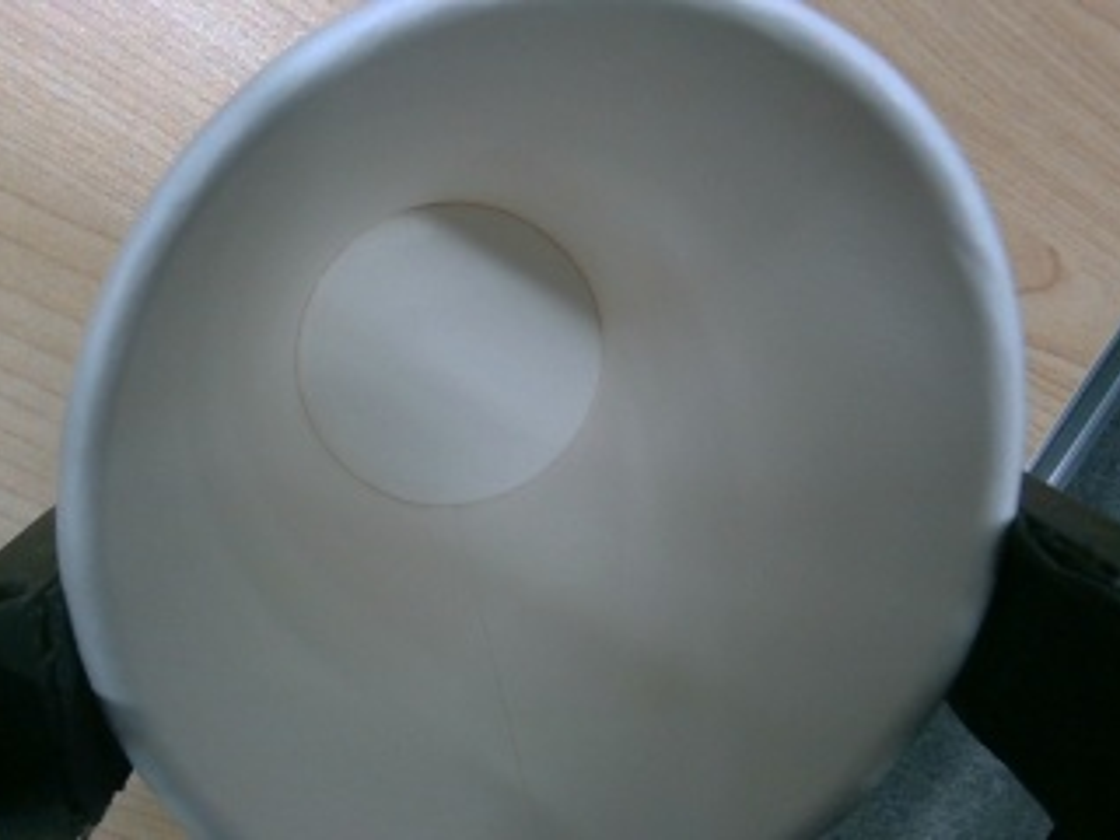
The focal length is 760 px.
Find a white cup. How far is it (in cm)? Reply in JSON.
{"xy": [544, 446], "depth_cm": 15.2}
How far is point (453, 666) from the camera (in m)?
0.099
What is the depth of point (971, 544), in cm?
7.3
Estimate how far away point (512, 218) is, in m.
0.135
